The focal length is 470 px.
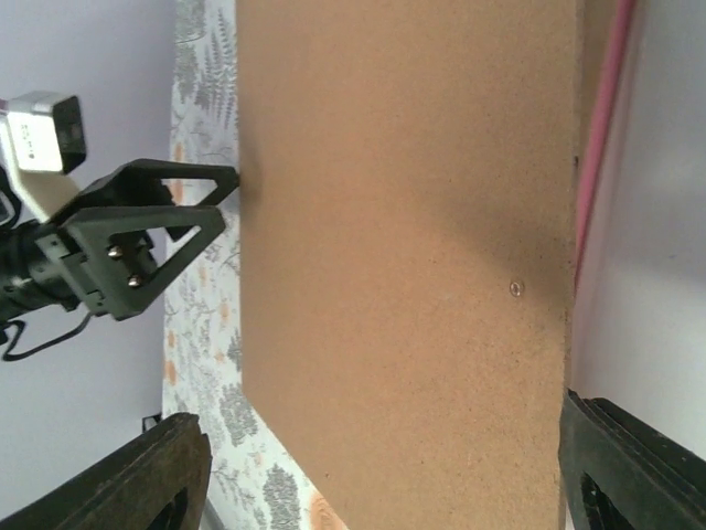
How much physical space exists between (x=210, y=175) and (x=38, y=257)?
0.121m

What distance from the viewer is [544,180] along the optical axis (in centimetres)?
12.2

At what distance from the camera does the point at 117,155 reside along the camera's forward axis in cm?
53.1

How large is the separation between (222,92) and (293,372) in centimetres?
24.2

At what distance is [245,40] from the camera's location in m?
0.338

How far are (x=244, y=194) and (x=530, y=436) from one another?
0.276 m

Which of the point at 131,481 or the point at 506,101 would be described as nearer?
the point at 131,481

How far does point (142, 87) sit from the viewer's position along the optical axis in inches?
20.78

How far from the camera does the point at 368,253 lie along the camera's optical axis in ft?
0.653

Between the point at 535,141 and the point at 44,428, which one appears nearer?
the point at 535,141

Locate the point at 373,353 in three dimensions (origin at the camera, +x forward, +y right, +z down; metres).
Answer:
(0.201, 0.009, 0.038)

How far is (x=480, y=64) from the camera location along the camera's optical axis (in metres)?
0.141

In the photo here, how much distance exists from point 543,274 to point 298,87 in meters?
0.185

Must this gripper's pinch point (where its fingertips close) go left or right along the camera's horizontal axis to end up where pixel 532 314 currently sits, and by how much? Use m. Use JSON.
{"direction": "right", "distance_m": 0.043}

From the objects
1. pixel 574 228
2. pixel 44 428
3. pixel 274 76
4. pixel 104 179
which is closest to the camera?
pixel 574 228

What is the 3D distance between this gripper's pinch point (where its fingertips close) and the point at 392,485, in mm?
115

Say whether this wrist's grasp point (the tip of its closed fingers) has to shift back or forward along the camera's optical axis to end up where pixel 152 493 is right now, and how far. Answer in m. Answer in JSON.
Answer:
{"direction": "back", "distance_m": 0.022}

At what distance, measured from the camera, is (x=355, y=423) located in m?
0.218

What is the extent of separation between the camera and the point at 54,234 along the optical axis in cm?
27.4

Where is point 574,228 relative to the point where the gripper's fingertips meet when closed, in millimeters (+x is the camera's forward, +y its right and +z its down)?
(22, 50, -44)

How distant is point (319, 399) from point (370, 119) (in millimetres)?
145

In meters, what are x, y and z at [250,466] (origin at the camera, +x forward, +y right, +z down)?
(0.377, -0.081, 0.160)

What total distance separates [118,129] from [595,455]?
566 mm

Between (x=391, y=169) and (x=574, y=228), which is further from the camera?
(x=391, y=169)

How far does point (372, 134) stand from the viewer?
19.4 centimetres

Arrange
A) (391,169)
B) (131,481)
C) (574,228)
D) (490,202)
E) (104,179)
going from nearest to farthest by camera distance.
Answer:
(131,481), (574,228), (490,202), (391,169), (104,179)

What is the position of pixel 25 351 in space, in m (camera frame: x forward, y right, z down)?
(0.530, -0.360, 0.095)
